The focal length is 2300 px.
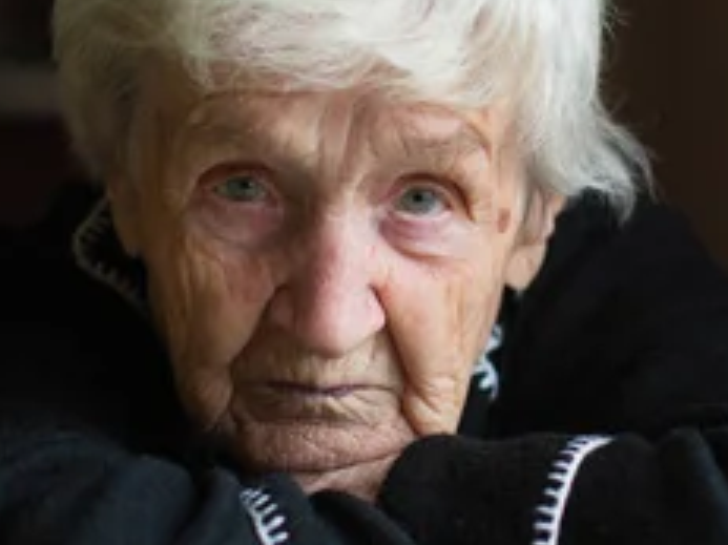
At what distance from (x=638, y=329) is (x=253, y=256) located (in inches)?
10.8

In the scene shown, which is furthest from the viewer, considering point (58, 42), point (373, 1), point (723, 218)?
point (723, 218)

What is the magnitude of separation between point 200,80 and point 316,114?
6 cm

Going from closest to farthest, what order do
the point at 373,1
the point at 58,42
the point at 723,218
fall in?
the point at 373,1
the point at 58,42
the point at 723,218

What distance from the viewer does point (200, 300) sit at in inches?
46.9

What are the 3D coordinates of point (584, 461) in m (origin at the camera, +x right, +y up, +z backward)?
(0.11, -0.09, -1.13)

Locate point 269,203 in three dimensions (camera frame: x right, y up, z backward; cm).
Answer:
(-5, 4, -119)

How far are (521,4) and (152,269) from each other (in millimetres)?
243

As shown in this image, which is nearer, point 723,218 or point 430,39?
point 430,39

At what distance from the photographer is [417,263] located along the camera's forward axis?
3.90ft

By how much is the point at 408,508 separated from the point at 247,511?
8 cm

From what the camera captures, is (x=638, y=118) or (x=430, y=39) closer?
(x=430, y=39)

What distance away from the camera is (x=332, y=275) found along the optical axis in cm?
115

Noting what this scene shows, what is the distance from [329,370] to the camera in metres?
1.18

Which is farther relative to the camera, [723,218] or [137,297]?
[723,218]

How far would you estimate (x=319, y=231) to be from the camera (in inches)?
45.7

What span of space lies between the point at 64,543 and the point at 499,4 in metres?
0.35

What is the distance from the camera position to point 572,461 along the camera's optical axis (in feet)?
3.70

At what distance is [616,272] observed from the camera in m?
1.41

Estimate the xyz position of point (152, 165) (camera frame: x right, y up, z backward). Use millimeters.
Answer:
(-112, 57, -1220)

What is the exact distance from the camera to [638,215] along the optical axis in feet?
4.81

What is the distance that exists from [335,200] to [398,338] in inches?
3.3

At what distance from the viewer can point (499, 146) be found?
1210 millimetres
